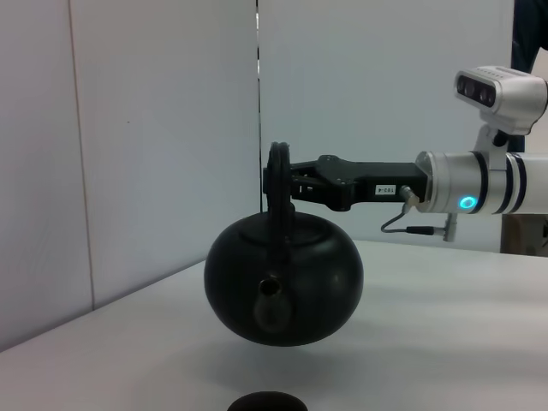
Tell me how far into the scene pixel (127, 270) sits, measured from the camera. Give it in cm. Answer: 66.8 cm.
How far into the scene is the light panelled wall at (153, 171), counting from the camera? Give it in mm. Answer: 702 mm.
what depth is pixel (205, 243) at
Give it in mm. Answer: 826 mm.
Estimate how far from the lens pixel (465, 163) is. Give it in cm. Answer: 46.3 cm.
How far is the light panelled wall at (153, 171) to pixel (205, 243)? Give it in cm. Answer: 17.2 cm.
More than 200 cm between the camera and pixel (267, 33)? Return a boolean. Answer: False
